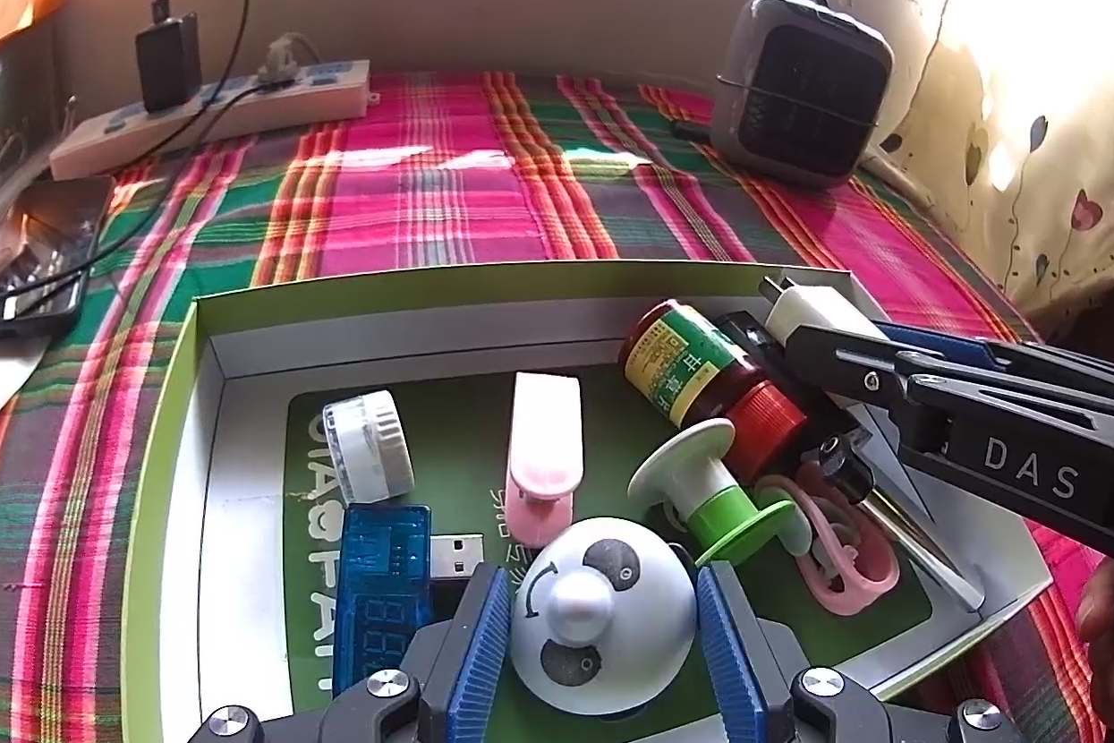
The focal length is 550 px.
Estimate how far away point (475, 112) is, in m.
0.32
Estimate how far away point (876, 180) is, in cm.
42.4
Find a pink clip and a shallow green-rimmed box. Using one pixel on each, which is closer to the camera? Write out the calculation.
Pink clip: at (546, 452), depth ≈ 13.1 cm
Shallow green-rimmed box: at (171, 452), depth ≈ 10.6 cm
Compare the depths: 10.6 < 13.1
Closer to the camera: shallow green-rimmed box
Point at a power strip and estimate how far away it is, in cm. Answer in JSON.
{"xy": [216, 118], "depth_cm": 23.3}
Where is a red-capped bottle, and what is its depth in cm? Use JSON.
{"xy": [694, 372], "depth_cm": 15.4}
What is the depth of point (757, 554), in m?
0.15
